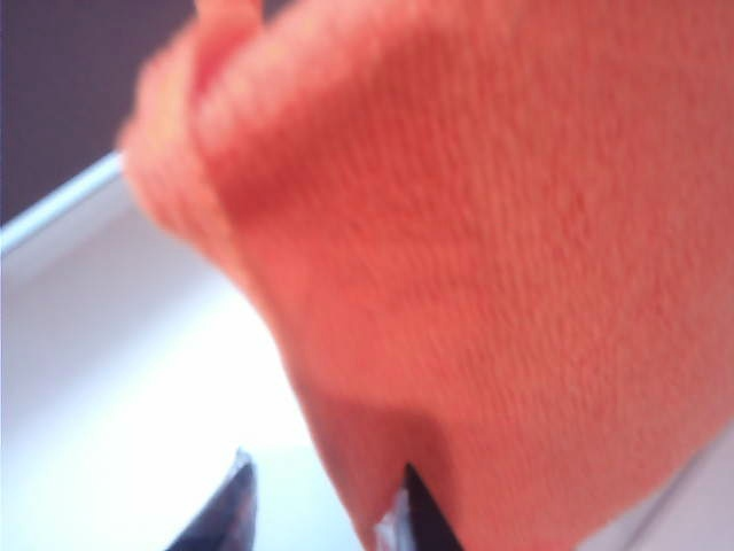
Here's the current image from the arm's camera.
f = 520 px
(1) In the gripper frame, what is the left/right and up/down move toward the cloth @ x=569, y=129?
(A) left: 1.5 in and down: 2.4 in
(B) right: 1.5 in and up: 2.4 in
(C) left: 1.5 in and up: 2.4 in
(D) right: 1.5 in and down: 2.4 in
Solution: B
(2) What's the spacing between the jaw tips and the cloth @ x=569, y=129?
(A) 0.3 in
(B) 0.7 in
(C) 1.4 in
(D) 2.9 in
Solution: D
